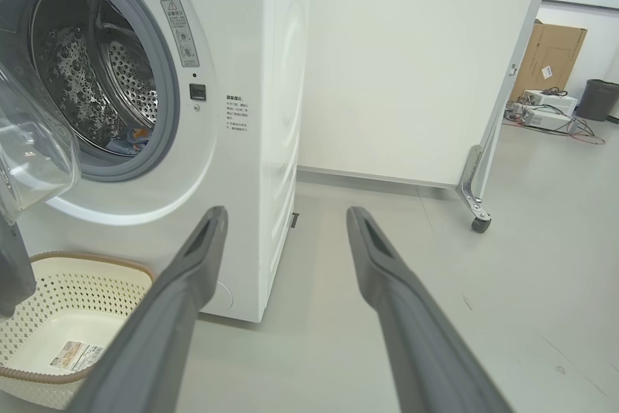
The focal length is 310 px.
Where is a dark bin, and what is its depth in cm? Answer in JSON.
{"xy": [603, 92], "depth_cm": 200.8}
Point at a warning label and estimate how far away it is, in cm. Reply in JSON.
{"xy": [171, 4], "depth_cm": 35.0}
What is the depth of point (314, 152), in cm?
107.4
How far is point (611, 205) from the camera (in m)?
1.11
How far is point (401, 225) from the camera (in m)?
0.95
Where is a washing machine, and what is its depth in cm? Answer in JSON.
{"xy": [151, 52], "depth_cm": 37.5}
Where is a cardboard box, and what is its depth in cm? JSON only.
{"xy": [556, 40], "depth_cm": 216.4}
